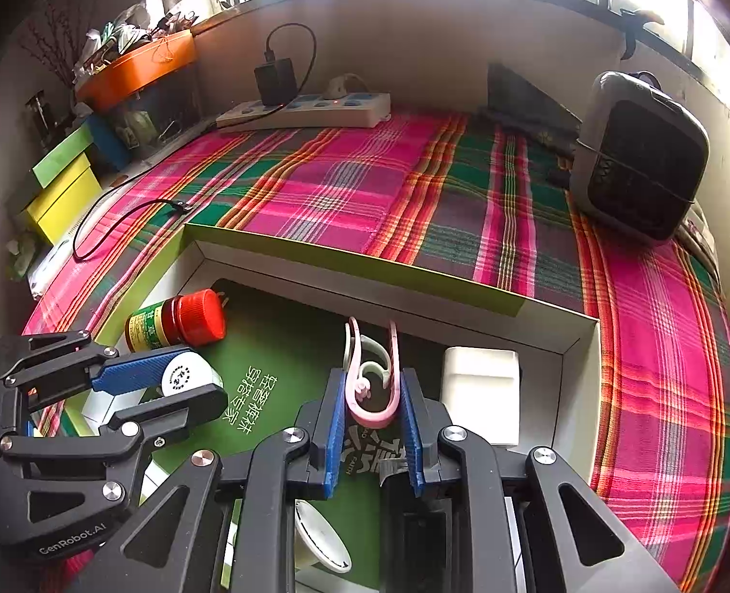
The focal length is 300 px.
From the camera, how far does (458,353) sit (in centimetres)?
11.4

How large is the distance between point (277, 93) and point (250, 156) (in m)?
0.124

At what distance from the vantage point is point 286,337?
0.489 feet

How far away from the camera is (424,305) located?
135 mm

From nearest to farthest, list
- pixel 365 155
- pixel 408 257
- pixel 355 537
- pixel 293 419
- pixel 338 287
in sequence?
pixel 355 537
pixel 293 419
pixel 338 287
pixel 408 257
pixel 365 155

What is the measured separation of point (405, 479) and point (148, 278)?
17.8 cm

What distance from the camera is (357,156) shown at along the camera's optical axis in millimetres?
259

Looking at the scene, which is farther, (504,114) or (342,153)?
(504,114)

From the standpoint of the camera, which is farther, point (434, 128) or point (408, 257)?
point (434, 128)

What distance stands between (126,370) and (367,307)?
0.412 feet

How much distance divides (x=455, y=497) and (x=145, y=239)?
0.307m

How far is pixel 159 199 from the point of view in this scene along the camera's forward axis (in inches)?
9.56

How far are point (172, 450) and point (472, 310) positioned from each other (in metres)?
0.164

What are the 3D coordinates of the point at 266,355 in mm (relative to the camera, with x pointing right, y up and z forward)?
(-50, -30, 144)

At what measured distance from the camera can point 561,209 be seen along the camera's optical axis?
20.1 cm

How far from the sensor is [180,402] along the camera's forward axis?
9.6 centimetres

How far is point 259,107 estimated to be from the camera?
1.145 feet

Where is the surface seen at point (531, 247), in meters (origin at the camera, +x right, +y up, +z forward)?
(0.112, 0.034, 0.176)

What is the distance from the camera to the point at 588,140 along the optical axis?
0.505ft

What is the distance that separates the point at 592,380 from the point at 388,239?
0.469 feet

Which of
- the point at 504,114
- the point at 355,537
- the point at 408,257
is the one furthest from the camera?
the point at 504,114

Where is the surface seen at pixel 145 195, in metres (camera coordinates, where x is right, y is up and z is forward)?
(-0.281, 0.131, 0.286)

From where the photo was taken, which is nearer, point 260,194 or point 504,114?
point 260,194
